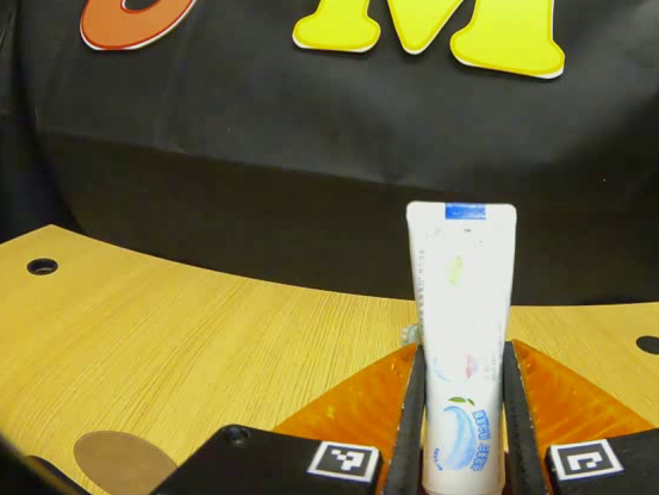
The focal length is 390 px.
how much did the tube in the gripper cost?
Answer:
i can't tell what the tube cost from this photo.
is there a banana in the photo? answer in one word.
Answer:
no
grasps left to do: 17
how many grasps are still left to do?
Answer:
there are 17 grasps left to do.
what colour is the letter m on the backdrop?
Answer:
the letter m is yellow.
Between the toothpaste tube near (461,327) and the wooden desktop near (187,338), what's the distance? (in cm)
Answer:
34.0 centimetres
